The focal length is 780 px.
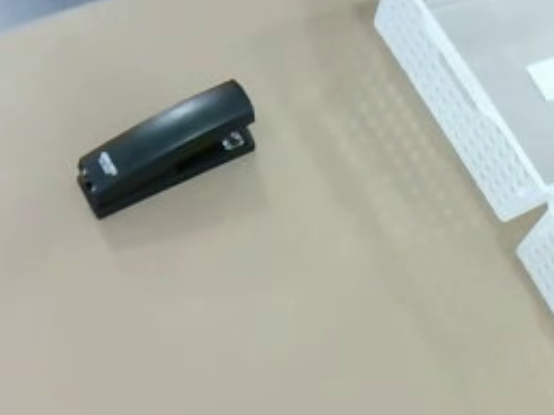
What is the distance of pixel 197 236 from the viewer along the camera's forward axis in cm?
50.2

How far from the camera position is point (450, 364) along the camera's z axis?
1.626 feet

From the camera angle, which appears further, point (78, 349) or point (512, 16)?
point (512, 16)

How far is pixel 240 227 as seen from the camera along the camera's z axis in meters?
0.51

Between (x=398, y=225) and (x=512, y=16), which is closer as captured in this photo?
(x=398, y=225)

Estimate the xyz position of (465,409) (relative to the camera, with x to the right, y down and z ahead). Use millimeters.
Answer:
(122, 132, 483)

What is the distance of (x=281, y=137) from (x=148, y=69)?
108mm

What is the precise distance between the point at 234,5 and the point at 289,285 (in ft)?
0.75

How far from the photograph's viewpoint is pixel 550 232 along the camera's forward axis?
487 mm

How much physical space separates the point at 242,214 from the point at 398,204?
0.366ft

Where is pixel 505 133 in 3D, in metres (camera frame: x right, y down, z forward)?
(0.150, -0.050, 0.495)

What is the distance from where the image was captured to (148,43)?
0.56 m

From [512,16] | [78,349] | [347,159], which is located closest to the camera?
[78,349]

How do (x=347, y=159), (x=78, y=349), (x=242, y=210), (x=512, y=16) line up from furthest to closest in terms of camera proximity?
(x=512, y=16), (x=347, y=159), (x=242, y=210), (x=78, y=349)

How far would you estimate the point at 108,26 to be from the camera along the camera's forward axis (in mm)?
559

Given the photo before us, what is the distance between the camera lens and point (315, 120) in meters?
0.56

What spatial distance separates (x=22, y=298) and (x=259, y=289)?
0.494ft

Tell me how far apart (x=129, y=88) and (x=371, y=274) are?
0.699 feet

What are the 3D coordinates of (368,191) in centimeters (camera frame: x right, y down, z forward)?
(6.4, -1.1, 54.1)

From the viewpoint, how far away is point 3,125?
1.671 ft

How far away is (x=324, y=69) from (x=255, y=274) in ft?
0.57

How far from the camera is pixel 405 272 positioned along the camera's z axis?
0.52 m
